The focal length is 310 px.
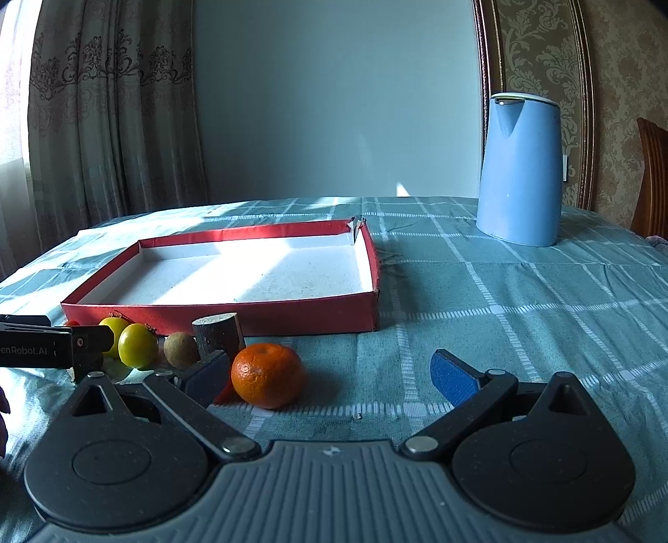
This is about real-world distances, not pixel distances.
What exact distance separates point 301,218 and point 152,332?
0.37 meters

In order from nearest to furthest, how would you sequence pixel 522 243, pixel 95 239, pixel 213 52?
1. pixel 522 243
2. pixel 95 239
3. pixel 213 52

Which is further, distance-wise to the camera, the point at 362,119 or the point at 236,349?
the point at 362,119

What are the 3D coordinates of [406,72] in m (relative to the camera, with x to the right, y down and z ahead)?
(0.265, -0.725, 0.898)

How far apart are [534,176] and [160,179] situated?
4.402 feet

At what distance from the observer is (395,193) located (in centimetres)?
110.9

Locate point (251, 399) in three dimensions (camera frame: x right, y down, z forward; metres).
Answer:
(-0.045, 0.069, 0.165)

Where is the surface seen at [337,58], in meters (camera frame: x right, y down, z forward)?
(0.026, -0.824, 0.956)

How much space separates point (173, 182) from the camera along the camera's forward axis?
1.21 m

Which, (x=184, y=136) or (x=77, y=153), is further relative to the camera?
(x=184, y=136)

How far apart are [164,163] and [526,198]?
133.3 centimetres

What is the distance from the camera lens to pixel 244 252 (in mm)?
395

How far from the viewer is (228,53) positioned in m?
1.06

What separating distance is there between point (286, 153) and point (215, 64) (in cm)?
58.2

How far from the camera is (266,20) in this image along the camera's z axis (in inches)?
37.62

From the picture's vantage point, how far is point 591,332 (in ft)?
0.66

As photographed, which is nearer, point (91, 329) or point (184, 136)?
point (91, 329)

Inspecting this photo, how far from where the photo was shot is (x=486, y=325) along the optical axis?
23.2 centimetres

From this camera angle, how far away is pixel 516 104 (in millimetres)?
332

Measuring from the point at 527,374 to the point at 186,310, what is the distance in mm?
257

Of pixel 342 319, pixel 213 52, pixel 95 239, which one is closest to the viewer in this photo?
pixel 342 319

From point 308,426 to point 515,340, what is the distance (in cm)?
16.9

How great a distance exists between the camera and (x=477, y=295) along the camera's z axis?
0.28 metres
